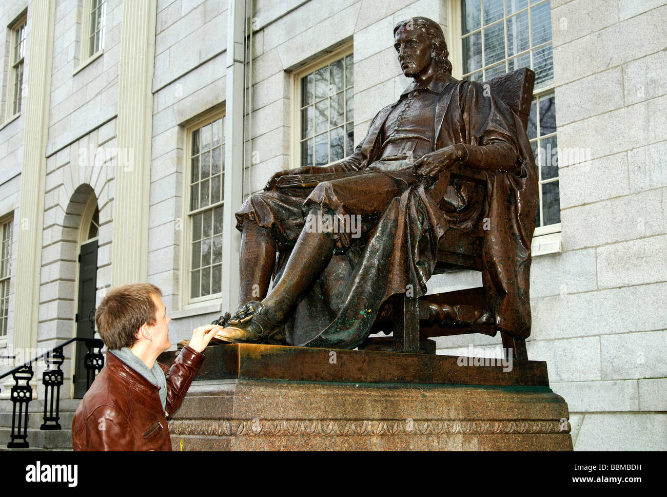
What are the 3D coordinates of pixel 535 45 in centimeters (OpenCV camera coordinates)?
(173, -173, 683)

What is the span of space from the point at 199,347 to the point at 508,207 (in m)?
2.29

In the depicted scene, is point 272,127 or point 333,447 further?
point 272,127

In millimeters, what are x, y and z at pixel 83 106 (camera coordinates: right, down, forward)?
(-4427, -2511, 14156)

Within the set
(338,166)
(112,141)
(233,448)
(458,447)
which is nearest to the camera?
(233,448)

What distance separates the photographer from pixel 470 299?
459 centimetres

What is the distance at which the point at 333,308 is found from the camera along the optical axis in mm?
4180

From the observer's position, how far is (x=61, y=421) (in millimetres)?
10469

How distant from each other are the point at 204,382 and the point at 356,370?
671 mm

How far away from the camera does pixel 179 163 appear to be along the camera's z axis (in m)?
11.5

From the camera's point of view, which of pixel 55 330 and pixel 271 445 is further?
pixel 55 330

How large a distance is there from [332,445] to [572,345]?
122 inches

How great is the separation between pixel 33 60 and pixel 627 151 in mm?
13390

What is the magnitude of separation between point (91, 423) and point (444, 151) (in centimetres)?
251

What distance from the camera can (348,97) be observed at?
29.9ft

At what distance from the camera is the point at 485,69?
23.7 feet

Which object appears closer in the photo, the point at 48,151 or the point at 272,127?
the point at 272,127

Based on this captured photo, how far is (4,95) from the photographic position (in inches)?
683

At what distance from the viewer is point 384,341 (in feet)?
14.4

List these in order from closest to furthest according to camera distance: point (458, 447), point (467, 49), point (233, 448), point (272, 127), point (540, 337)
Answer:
point (233, 448)
point (458, 447)
point (540, 337)
point (467, 49)
point (272, 127)

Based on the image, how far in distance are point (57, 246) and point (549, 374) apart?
10711 mm

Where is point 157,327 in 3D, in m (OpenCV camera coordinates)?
(-0.53, 0.24, 2.41)

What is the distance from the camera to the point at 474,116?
468cm
